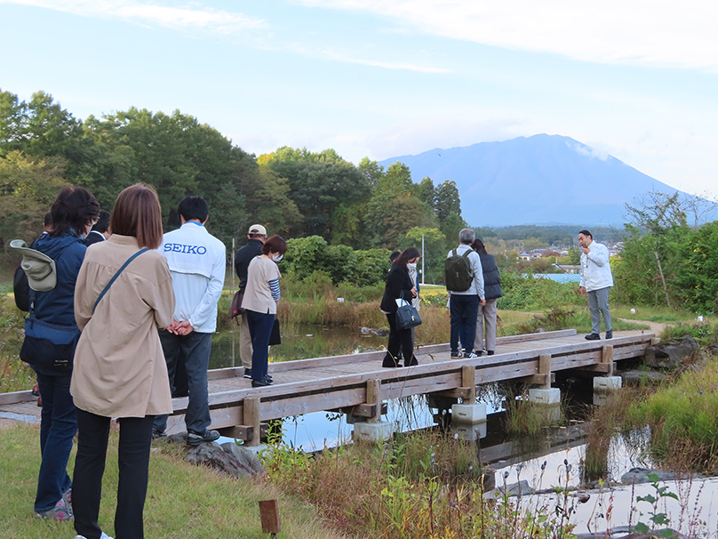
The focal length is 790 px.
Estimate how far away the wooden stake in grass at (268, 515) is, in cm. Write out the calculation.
Endpoints: (268, 499), (273, 535)
Actual size ≈ 19.7 cm
Apparent size = √((273 − 268)² + (535 − 499)²) = 36 px
Depth = focal length × actual size / apparent size = 790 × 19.7 / 36 = 432.3 cm
